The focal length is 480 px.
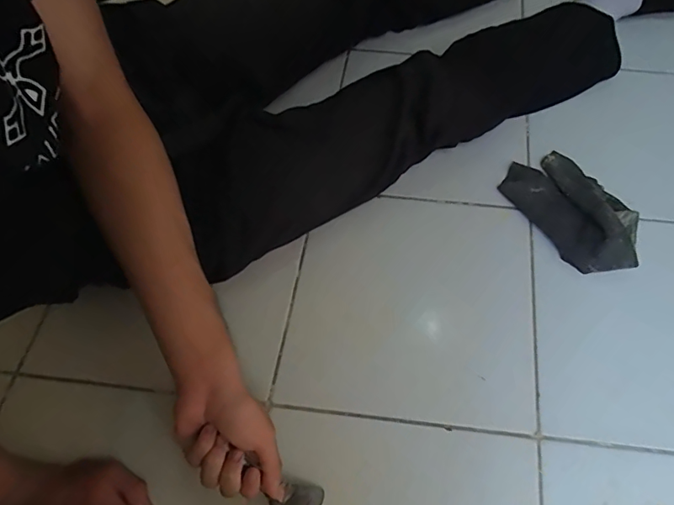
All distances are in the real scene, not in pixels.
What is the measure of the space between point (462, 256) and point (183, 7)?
1.531 feet

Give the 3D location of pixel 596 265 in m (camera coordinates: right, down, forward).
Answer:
(0.319, 0.016, 0.560)

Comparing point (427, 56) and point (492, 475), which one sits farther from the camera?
point (427, 56)

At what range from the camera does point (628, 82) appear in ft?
2.538

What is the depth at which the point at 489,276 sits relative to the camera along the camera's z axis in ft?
1.990

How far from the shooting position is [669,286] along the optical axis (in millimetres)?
554

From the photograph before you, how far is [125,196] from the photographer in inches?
16.32

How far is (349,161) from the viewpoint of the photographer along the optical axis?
0.634 metres

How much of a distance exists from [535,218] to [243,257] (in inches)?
15.07

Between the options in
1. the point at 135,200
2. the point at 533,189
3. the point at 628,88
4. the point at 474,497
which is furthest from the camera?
the point at 628,88

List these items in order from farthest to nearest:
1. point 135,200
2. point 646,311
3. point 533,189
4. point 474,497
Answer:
point 533,189, point 646,311, point 474,497, point 135,200

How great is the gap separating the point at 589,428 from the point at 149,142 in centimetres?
52.3

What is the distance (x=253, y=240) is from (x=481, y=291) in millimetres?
293

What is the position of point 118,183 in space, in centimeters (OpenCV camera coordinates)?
(-17.8, -5.7, 41.2)

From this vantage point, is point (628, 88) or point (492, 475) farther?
point (628, 88)

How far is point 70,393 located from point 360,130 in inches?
18.96

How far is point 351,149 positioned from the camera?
2.079ft

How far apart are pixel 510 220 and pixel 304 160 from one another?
0.286m

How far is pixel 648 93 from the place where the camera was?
775mm

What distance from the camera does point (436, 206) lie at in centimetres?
66.1

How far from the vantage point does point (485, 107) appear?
64.8 centimetres

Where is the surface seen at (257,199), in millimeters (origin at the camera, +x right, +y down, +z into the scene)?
(-95, -65, 594)
